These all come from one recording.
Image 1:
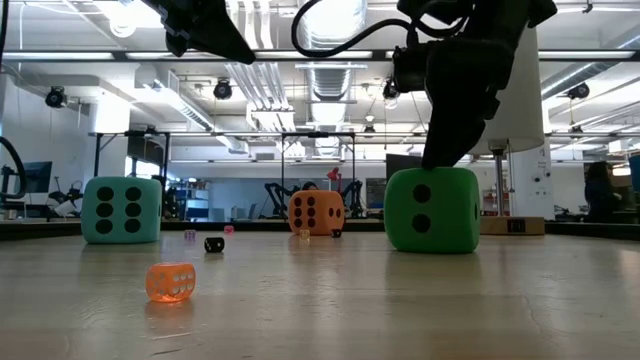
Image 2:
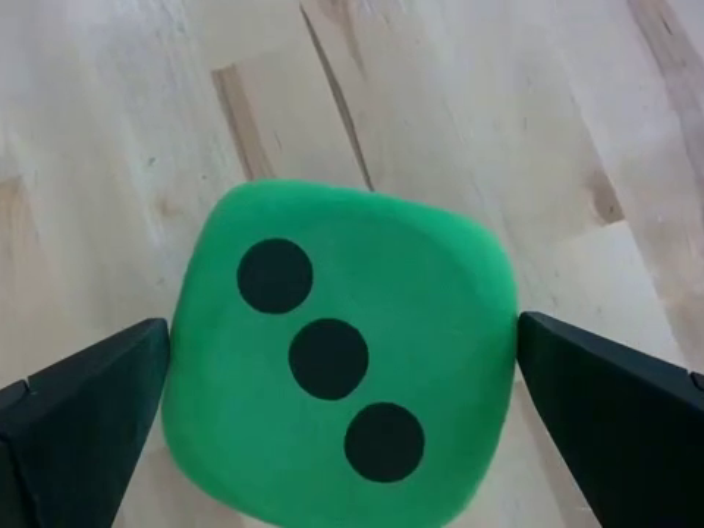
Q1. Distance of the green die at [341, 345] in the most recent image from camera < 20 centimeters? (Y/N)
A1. Y

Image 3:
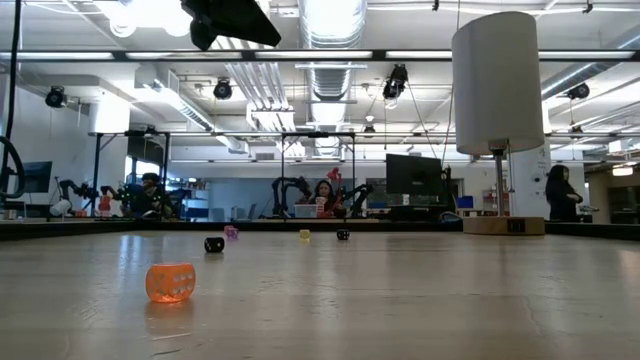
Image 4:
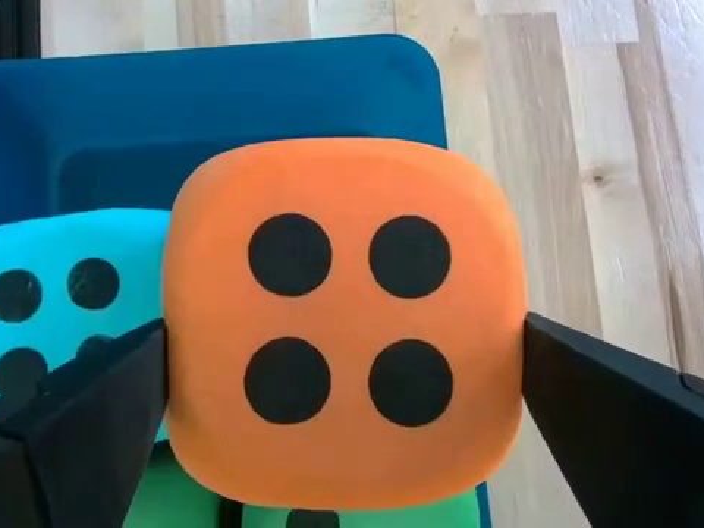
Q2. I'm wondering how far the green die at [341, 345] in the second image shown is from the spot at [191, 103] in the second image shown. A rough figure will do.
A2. My estimate is 13 centimeters.

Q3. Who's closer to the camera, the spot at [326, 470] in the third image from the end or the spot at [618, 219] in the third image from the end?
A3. The spot at [326, 470] in the third image from the end is closer to the camera.

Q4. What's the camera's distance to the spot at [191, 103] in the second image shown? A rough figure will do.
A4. Approximately 19 centimeters.

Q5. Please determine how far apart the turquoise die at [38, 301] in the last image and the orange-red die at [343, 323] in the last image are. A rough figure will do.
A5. It's about 11 centimeters.

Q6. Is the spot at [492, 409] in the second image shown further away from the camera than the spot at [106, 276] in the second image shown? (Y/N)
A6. N

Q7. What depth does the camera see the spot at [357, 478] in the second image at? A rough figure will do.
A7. Looks like 10 centimeters.

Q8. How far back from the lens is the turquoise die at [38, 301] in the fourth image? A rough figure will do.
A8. 14 centimeters, roughly.

